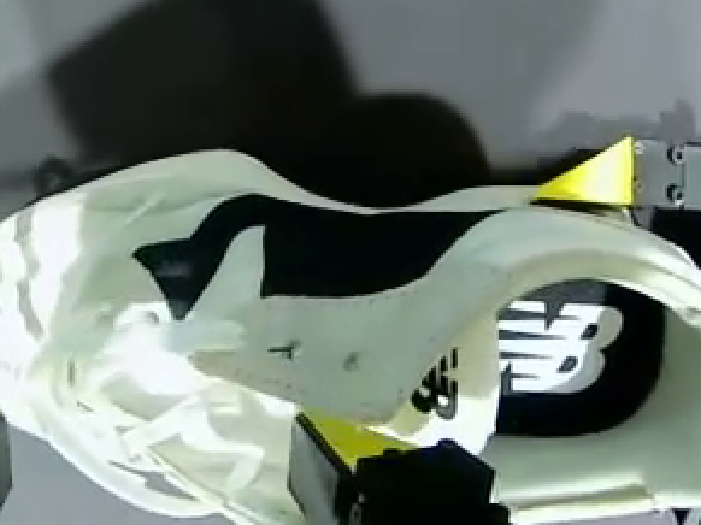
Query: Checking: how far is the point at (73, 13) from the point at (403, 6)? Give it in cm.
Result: About 13.6 cm, straight-line.
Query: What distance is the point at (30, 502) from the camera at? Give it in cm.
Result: It's roughly 23.7 cm from the lens.
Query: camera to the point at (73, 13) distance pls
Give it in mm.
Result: The camera is 172 mm from the point at (73, 13).
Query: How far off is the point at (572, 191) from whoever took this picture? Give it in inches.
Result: Around 6.0 in.
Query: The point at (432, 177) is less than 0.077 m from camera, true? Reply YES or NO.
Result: NO
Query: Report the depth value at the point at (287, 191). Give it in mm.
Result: That's 179 mm.
